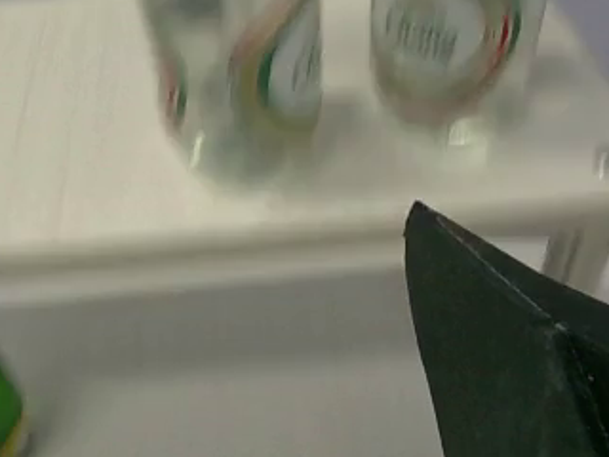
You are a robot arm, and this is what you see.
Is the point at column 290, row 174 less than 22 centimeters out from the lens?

no

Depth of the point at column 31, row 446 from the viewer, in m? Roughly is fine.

Maybe 0.53 meters.

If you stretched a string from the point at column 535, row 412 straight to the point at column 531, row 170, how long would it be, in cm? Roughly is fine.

approx 23 centimeters

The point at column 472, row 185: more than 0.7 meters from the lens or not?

no

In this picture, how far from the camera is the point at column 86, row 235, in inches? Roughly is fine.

Roughly 11 inches from the viewpoint.

